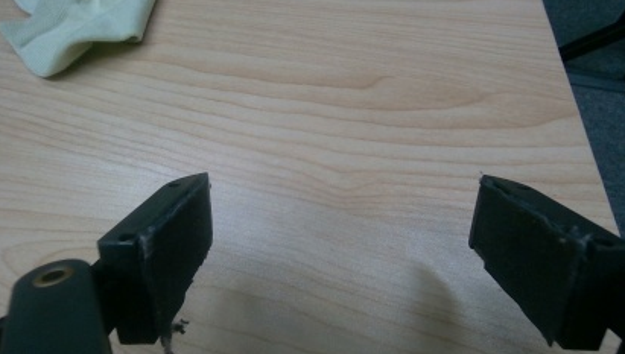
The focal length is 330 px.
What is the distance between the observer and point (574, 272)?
63mm

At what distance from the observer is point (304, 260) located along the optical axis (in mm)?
117

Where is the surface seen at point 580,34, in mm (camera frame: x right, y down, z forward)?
(907, -485, 1127)

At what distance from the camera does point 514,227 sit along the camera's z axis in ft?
0.254

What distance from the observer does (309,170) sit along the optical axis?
14.0cm

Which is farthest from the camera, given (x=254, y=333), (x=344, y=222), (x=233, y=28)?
(x=233, y=28)

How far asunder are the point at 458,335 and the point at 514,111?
11.4 cm

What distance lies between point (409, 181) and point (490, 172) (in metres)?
0.036

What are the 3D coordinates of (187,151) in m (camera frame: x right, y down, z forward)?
(-0.055, -0.011, 0.146)

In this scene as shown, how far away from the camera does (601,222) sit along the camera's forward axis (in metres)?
0.127

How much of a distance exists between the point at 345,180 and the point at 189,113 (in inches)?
3.29

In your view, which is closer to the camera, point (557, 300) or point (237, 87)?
point (557, 300)

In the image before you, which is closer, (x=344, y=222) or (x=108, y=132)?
(x=344, y=222)

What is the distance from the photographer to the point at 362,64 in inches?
7.16

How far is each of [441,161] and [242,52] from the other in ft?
0.407

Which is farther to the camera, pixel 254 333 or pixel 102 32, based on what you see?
pixel 102 32

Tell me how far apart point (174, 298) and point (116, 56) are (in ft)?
0.556

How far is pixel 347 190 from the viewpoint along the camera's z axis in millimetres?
134

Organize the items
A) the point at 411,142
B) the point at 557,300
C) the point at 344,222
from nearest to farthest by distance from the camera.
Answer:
1. the point at 557,300
2. the point at 344,222
3. the point at 411,142

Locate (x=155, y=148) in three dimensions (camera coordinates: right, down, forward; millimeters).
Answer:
(-70, -13, 147)

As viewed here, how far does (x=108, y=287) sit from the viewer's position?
0.205 ft

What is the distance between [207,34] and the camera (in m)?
0.199

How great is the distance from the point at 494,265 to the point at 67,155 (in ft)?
0.555
